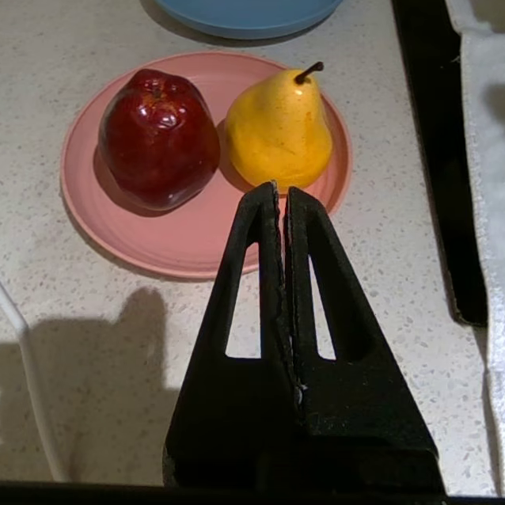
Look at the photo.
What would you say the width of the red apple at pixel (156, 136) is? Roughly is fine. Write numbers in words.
Three inches.

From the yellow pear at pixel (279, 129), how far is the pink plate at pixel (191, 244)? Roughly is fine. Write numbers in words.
Three inches.

